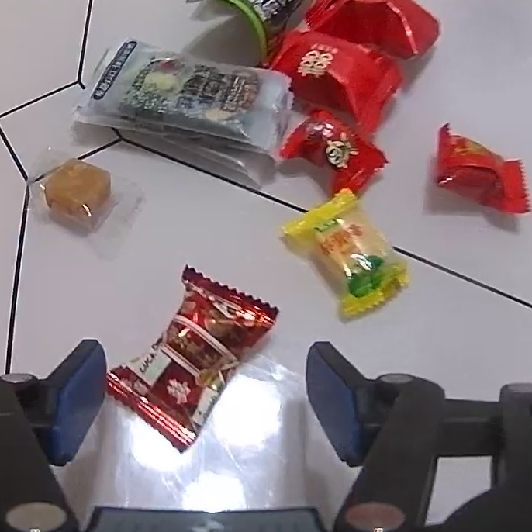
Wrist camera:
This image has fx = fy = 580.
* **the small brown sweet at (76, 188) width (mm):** 26
